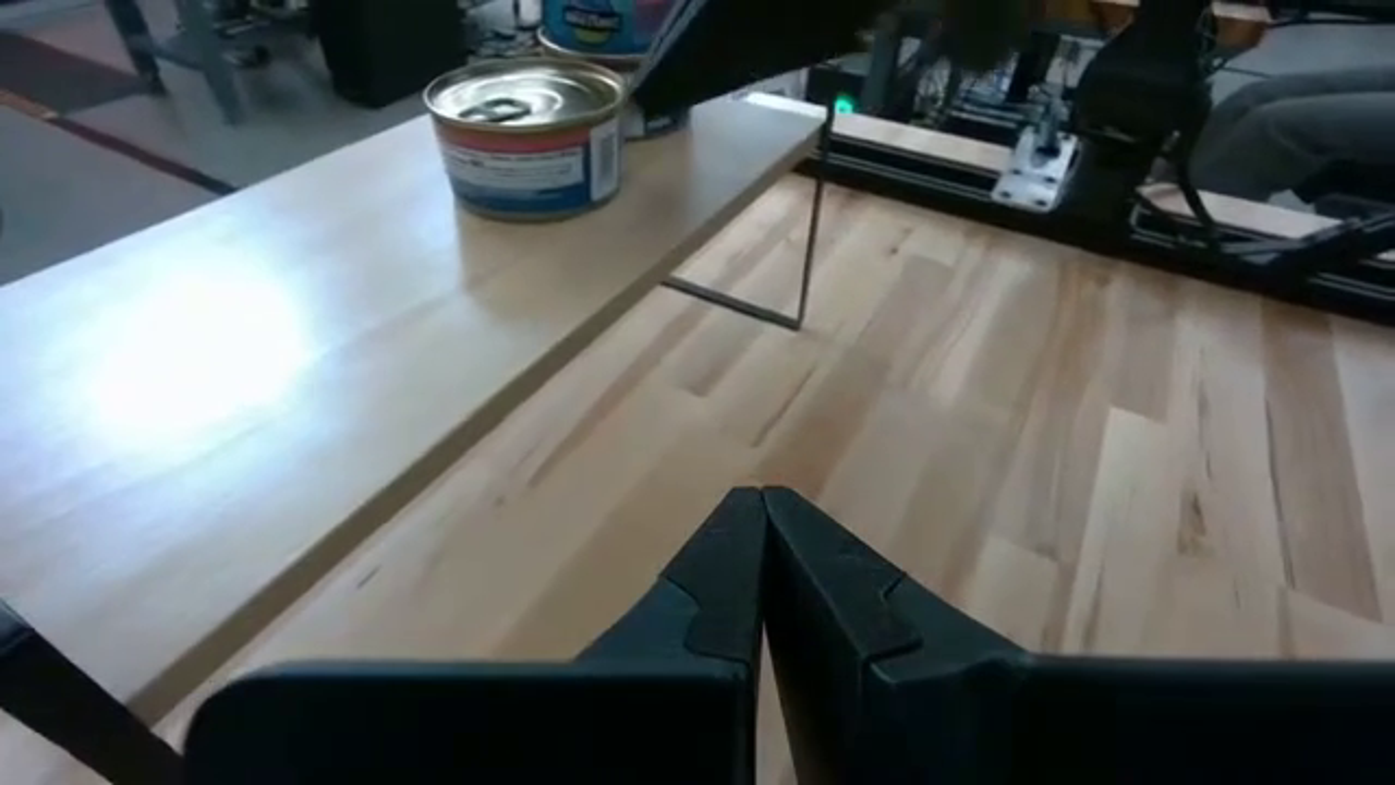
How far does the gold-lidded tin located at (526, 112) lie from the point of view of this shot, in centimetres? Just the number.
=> 28.9
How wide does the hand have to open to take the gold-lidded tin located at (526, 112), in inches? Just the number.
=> 2.9
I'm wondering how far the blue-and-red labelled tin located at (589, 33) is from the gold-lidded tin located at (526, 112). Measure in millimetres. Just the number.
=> 70
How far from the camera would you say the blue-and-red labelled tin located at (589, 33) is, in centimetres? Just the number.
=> 33.0
